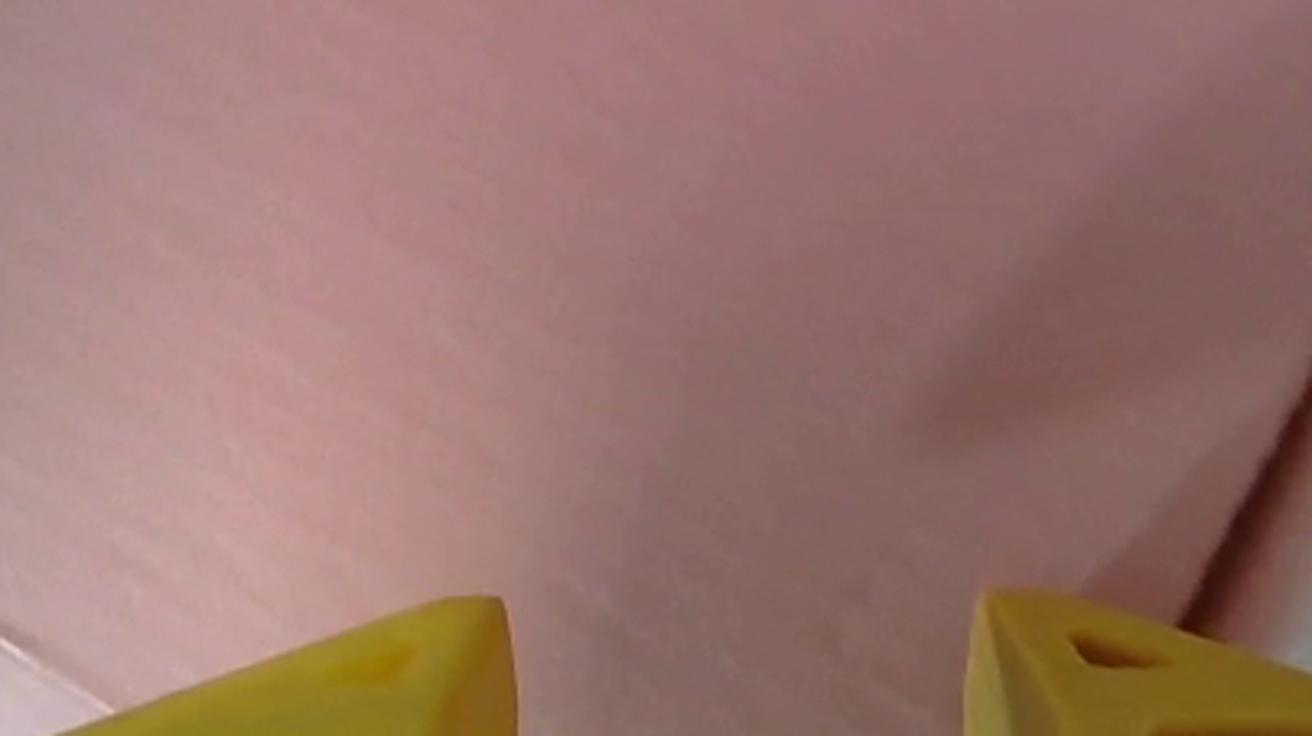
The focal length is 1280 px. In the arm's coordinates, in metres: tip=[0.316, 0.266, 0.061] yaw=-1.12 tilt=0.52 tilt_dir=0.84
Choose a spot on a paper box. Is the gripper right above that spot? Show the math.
Paper box: pixel (382, 96)
Going straight down, the gripper lands at: (754, 637)
Error right in the image ≈ -0.031 m
Error up in the image ≈ 0.043 m
Image right, in the arm's axes = (cos(yaw), sin(yaw)) = (cos(-1.12), sin(-1.12)) = (0.436, -0.900)
Image up, in the arm's axes = (-sin(yaw), cos(yaw)) = (0.900, 0.436)
Move = error right · image right + error up · image up = -0.031 · (0.436, -0.900) + 0.043 · (0.900, 0.436) = (0.025, 0.047) m
Target = tip + move = (0.316, 0.266) + (0.025, 0.047) = (0.341, 0.313) m
Distance to move = √(0.025² + 0.047²) = 0.053 m
Lined up (within 0.02 m)? 0.053 ≥ 0.02, so no
